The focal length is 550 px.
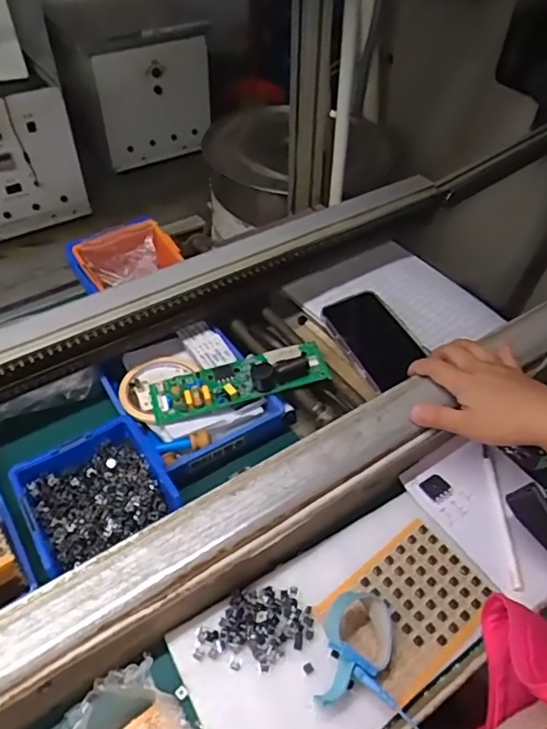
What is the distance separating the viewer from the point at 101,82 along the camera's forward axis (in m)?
2.471

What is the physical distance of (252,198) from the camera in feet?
3.850

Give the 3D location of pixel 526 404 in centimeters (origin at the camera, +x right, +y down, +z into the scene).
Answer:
(20.1, 3.2, 43.6)

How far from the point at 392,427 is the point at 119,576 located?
0.804 ft

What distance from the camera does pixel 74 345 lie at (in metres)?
0.566

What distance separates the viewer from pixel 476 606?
425mm

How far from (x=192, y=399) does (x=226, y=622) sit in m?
0.239

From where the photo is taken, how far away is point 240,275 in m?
0.648

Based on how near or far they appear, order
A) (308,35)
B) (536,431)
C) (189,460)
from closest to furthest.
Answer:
(536,431)
(189,460)
(308,35)

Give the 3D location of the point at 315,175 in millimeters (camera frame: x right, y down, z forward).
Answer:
(73, -331, 966)

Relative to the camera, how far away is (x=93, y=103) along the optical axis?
8.201 feet

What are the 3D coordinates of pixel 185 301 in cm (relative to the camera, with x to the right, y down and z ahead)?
(-9.9, -7.1, 61.8)

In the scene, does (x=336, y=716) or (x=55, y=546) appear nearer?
(x=336, y=716)

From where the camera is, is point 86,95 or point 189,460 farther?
point 86,95

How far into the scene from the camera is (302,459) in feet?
1.465

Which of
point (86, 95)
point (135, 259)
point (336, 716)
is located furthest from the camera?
point (86, 95)

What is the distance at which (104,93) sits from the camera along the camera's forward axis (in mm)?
2515

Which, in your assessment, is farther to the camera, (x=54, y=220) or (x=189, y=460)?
(x=54, y=220)

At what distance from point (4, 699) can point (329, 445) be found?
0.911 ft

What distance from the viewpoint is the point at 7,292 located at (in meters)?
1.919

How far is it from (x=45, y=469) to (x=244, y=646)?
251 millimetres

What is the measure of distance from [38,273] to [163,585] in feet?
5.798
